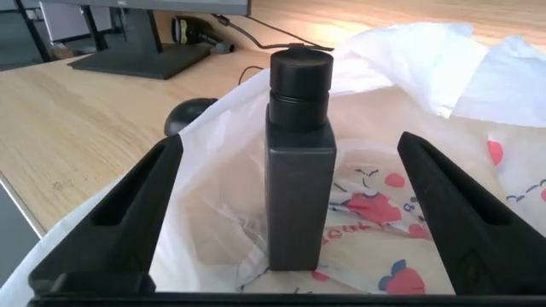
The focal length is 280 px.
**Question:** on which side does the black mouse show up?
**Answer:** Left

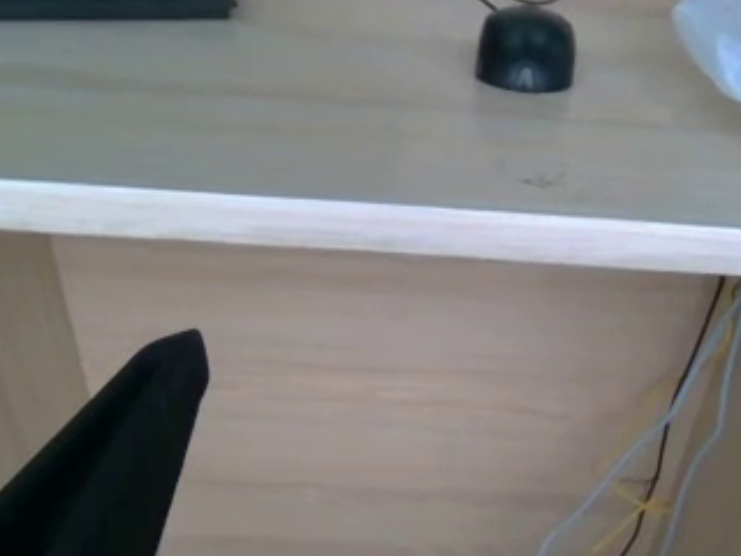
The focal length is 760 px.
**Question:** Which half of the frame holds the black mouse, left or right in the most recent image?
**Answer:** Right

